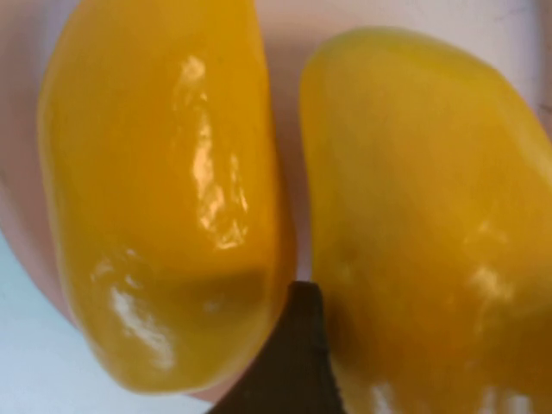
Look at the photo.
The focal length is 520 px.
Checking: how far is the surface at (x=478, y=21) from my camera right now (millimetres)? approx. 149 millimetres
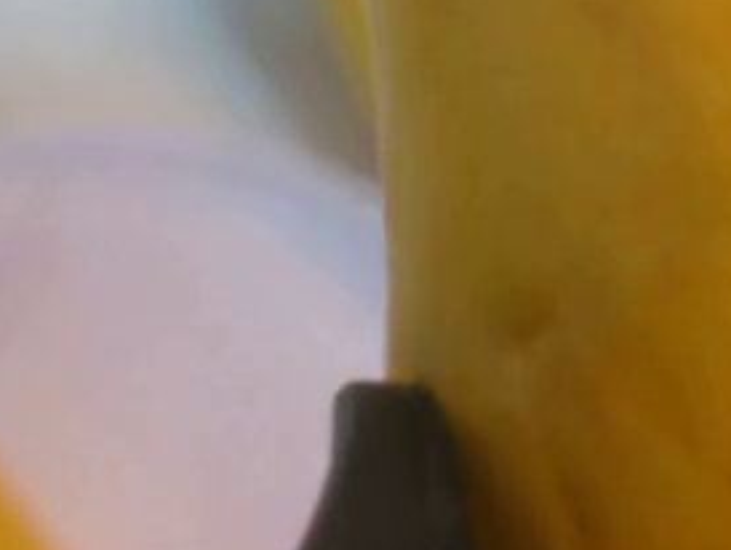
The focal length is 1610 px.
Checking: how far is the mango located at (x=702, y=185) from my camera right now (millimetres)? approx. 97 millimetres
